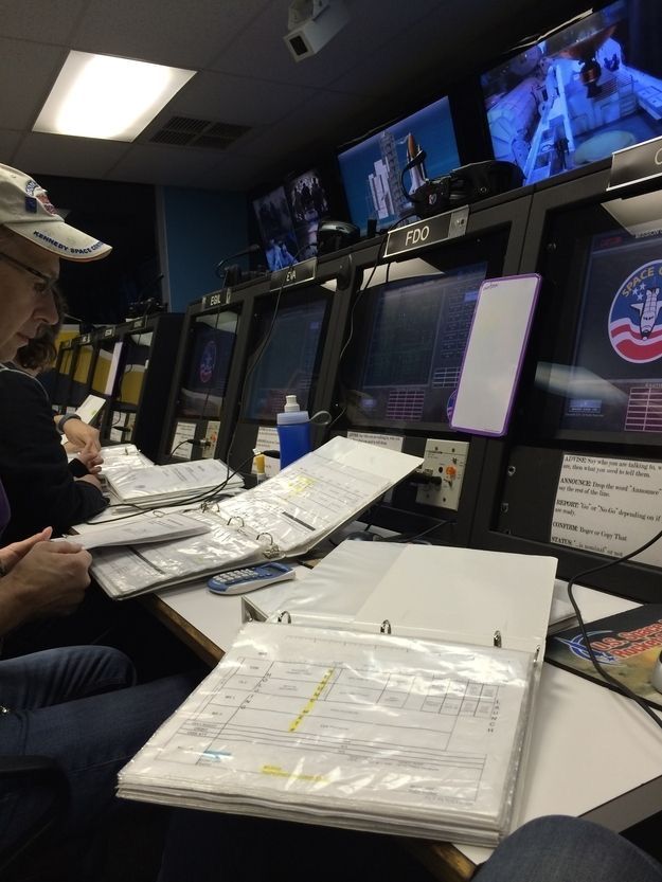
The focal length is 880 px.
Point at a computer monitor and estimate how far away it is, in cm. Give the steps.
Location: (411, 346)
Edge pixels: (375, 427), (441, 272)
Apparent size = √((441 − 375)² + (427 − 272)²) = 168 px
Real size ≈ 31.5 cm
Depth = focal length × real size ÷ apparent size = 880 × 31.5 ÷ 168 = 165.0 cm
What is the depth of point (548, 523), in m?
1.31
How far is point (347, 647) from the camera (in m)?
1.00
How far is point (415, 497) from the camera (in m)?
1.52
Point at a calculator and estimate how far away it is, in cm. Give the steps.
Location: (250, 578)
Edge pixels: (208, 586), (293, 570)
Apparent size = √((293 − 208)² + (586 − 570)²) = 86 px
Real size ≈ 12.7 cm
Depth = focal length × real size ÷ apparent size = 880 × 12.7 ÷ 86 = 130.0 cm
